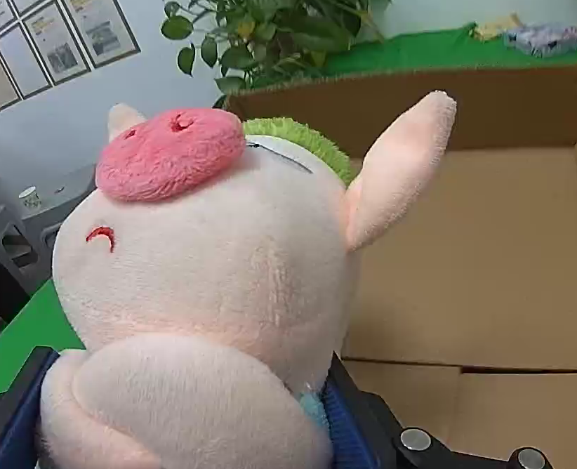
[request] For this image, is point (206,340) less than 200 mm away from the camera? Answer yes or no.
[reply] Yes
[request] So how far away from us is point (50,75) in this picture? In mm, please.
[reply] 1492
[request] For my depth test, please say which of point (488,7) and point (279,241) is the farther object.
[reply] point (488,7)
